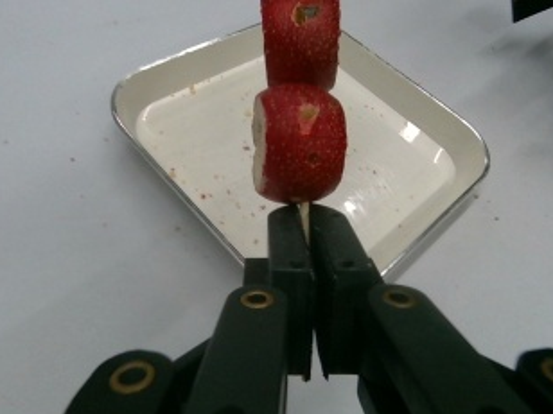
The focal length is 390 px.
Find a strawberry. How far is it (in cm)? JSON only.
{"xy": [297, 124], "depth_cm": 8.5}
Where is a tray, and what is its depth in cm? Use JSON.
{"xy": [417, 165], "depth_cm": 20.8}
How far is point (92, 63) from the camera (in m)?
0.216
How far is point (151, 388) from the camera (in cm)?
5.4
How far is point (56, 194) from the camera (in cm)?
16.9
